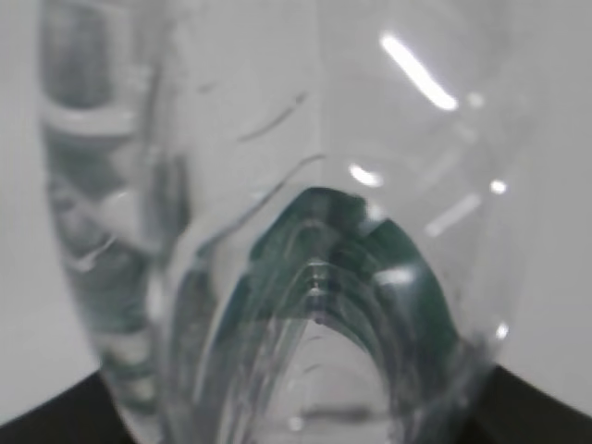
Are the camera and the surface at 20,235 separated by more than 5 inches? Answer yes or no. yes
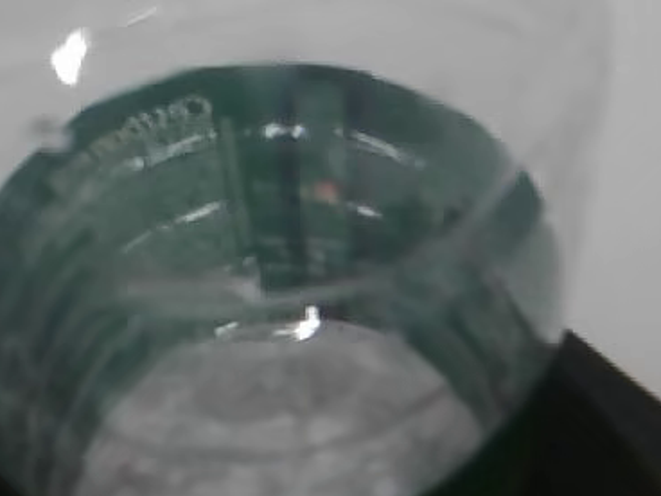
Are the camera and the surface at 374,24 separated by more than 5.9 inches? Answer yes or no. yes
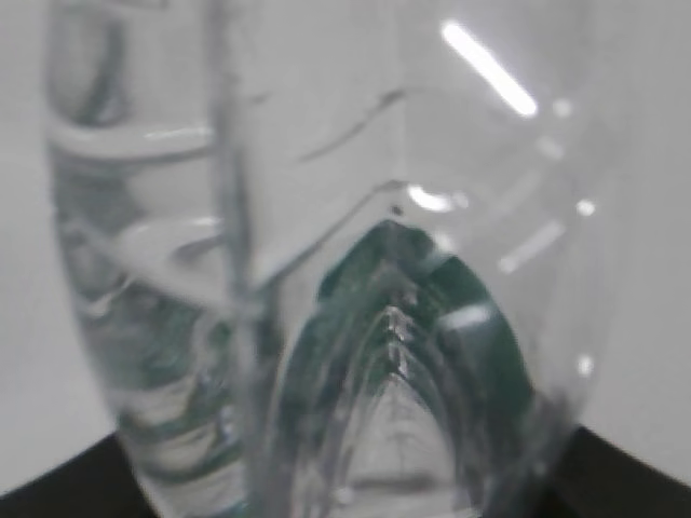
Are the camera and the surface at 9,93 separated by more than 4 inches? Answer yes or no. yes
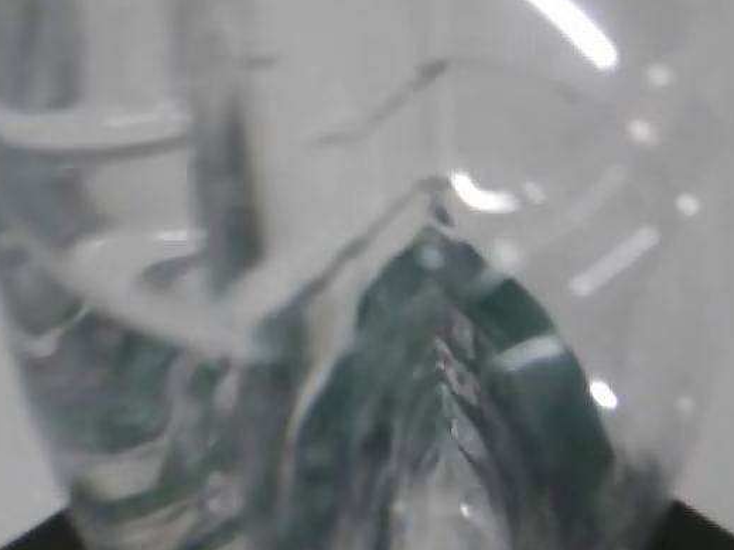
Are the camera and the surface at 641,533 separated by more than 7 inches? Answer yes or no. no
